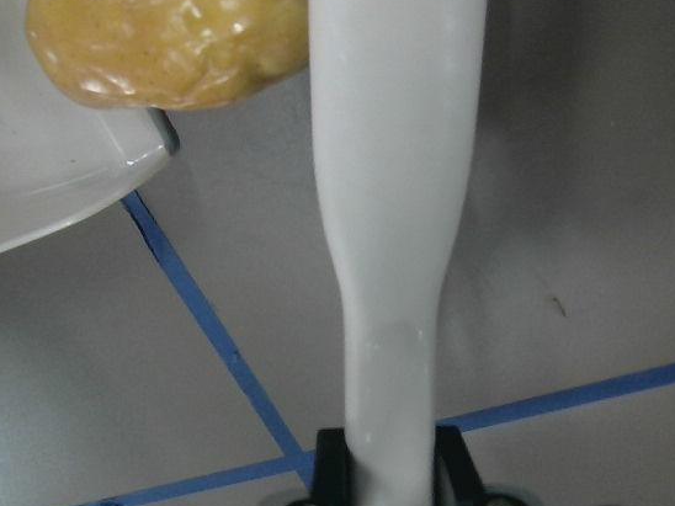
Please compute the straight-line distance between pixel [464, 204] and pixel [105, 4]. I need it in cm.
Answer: About 12.8 cm, straight-line.
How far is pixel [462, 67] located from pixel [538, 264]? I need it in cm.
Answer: Roughly 10.2 cm.
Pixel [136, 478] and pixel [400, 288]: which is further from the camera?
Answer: Pixel [136, 478] lies farther out.
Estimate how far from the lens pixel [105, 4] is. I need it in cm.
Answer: Pixel [105, 4] sits about 14.9 cm away.
